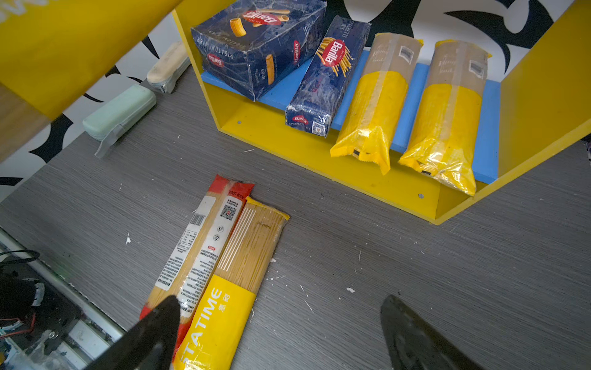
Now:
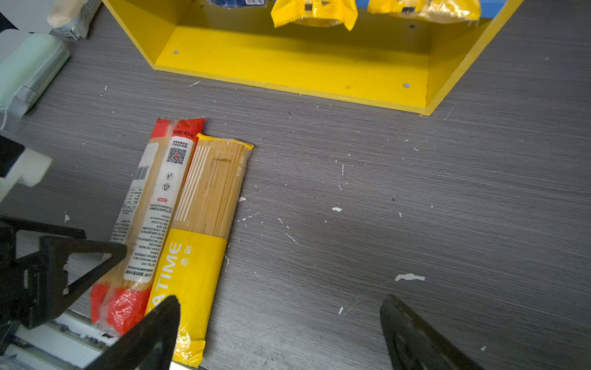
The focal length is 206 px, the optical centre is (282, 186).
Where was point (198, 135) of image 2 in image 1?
[247, 198]
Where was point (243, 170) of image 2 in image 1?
[278, 236]
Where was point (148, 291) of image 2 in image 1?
[188, 325]
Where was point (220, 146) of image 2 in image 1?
[264, 212]
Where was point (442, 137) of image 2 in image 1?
[446, 247]
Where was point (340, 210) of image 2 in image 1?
[353, 291]
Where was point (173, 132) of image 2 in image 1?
[228, 192]
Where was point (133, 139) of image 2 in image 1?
[193, 186]
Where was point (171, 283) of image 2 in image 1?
[209, 324]
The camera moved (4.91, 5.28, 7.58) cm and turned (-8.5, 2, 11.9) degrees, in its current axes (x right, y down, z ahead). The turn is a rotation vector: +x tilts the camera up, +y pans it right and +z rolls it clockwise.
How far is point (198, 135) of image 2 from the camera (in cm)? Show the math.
Same point in image 1: (247, 198)
Lens distortion: small
With the camera's turn undone = (247, 198) rotated by (8.5, -2, -11.9) degrees = (240, 175)
Shift in x = 240 - 198 = 42 px
Pixels from centre = 240 - 282 = -42 px
Depth = (focal length × move right - pixels from centre × move ahead) / shift = (206 × 4.91 - (-42) × 7.58) / 42 = (1011.46 - (-318.36)) / 42 = 1329.82 / 42 = 31.7 cm
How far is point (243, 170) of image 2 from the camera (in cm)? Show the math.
Same point in image 1: (278, 236)
Lens distortion: small
With the camera's turn undone = (278, 236) rotated by (8.5, -2, -11.9) degrees = (278, 205)
Shift in x = 278 - 243 = 35 px
Pixels from centre = 278 - 282 = -4 px
Depth = (focal length × move right - pixels from centre × move ahead) / shift = (206 × 4.91 - (-4) × 7.58) / 35 = (1011.46 - (-30.32)) / 35 = 1041.78 / 35 = 29.8 cm
